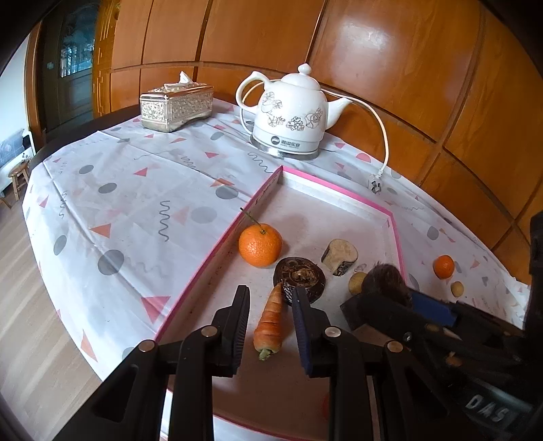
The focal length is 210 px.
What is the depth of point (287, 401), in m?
0.117
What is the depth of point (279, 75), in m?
0.436
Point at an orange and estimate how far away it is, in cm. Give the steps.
Position in the image: (261, 242)
Endpoints: (240, 235), (279, 254)
Span in pixels = sqrt((279 - 240)^2 + (254 - 235)^2) = 43 px
True span: about 3.9 cm
Depth = focal length * true span / span in pixels = 210 * 3.9 / 43 = 19.0 cm
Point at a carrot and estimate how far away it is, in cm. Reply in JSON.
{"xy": [266, 339], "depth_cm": 12.6}
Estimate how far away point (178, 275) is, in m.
0.173
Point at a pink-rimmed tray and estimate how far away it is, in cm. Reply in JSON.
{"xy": [270, 397], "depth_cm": 11.8}
